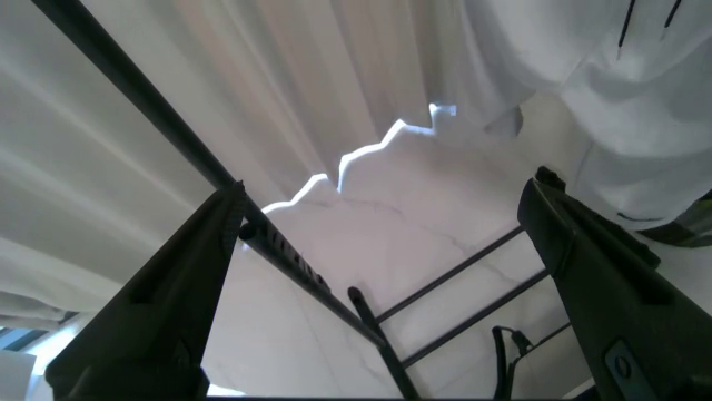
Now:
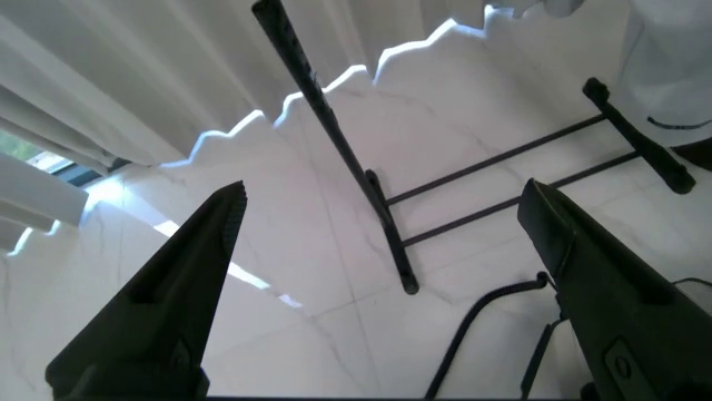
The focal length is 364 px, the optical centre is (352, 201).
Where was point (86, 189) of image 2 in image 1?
[30, 351]
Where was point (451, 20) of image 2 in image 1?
[400, 121]
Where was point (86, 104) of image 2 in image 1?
[31, 269]
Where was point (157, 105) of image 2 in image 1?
[114, 252]
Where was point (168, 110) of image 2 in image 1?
[127, 254]
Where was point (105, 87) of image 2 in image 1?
[54, 249]
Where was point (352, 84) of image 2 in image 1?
[316, 194]
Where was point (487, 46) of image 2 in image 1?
[438, 141]
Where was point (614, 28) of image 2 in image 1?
[547, 114]
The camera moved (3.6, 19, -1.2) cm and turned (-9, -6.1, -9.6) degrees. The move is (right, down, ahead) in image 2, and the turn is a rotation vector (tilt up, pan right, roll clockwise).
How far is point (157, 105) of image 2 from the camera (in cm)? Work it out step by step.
In image 1: (114, 252)
Lens distortion: small
Without the rotation = (114, 252) rotated by (9, 6.1, 9.6) degrees = (166, 159)
Disparity in y = 159 - 105 = 54 px
Pixels from centre = 159 - 201 = -42 px
Depth = (focal length * move down - pixels from centre * move ahead) / disparity = (364 * 19 - (-42) * (-1.2)) / 54 = (6916 - 50.4) / 54 = 6865.6 / 54 = 127.1 cm
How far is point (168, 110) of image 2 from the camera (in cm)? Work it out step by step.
In image 1: (127, 254)
Lens distortion: small
Without the rotation = (127, 254) rotated by (9, 6.1, 9.6) degrees = (177, 163)
Disparity in y = 163 - 110 = 53 px
Pixels from centre = 163 - 201 = -38 px
Depth = (focal length * move down - pixels from centre * move ahead) / disparity = (364 * 19 - (-38) * (-1.2)) / 53 = (6916 - 45.6) / 53 = 6870.4 / 53 = 129.6 cm
